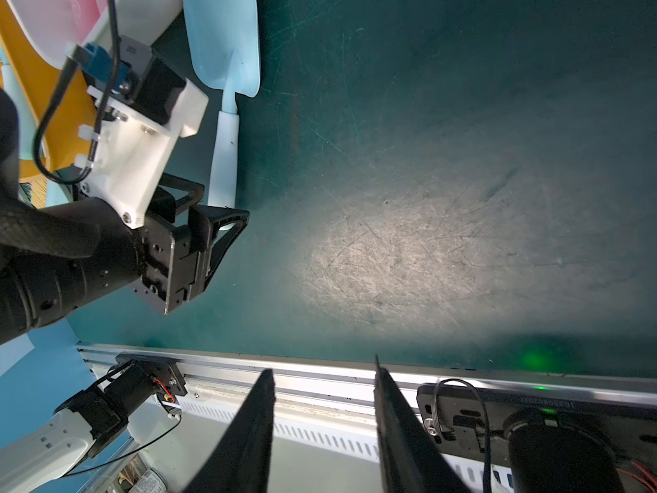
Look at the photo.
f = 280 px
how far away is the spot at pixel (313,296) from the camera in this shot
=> 28.3 cm.
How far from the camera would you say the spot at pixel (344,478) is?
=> 37.9 cm.
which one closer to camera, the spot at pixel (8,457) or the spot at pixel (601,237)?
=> The spot at pixel (601,237).
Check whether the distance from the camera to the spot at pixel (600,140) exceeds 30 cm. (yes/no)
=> No.
